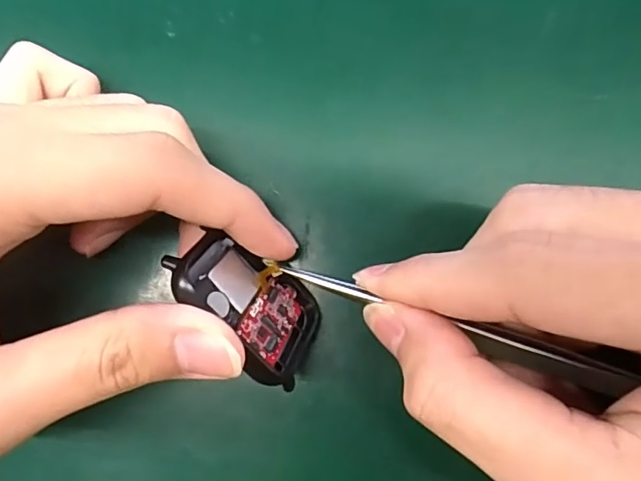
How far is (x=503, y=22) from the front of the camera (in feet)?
0.562

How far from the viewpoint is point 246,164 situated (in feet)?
0.550

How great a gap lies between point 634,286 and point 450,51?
0.345ft

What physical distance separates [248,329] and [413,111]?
0.299ft

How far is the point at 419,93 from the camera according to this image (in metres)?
0.171

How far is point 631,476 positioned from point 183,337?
0.321 ft

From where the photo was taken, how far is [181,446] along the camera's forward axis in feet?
0.529

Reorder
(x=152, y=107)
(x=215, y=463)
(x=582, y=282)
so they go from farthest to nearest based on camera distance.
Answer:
(x=215, y=463) > (x=152, y=107) > (x=582, y=282)

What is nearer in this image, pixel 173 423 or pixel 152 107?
pixel 152 107

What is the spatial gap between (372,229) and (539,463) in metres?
0.084

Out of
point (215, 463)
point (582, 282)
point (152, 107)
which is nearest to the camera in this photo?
point (582, 282)

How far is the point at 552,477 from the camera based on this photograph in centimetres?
10.5

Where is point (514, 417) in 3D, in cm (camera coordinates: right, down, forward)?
(4.2, 3.8, 11.1)

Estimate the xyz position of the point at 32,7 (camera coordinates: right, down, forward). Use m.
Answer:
(-0.104, -0.084, 0.177)

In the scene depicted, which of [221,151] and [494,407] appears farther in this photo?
[221,151]

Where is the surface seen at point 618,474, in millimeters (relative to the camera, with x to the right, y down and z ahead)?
(58, 46, 102)

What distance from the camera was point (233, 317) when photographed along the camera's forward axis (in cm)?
13.4

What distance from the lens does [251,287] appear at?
14.7cm

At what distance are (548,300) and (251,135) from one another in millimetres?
106

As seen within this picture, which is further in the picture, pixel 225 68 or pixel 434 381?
pixel 225 68

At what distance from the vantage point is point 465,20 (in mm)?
171

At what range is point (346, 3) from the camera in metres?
0.173

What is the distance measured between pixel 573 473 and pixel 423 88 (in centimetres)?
12.0
